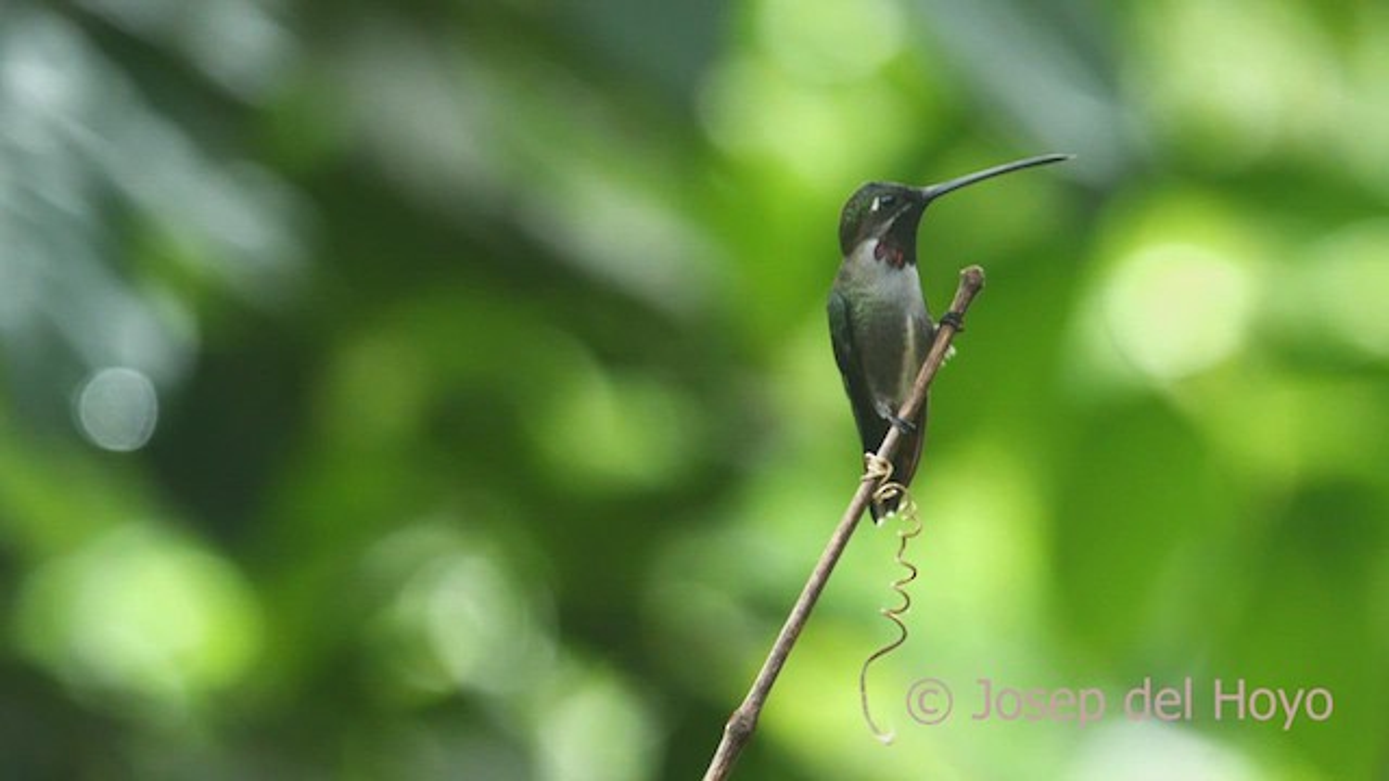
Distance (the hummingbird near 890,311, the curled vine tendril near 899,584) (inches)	2.3
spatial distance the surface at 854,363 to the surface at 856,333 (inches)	0.3
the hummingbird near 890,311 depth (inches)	24.3
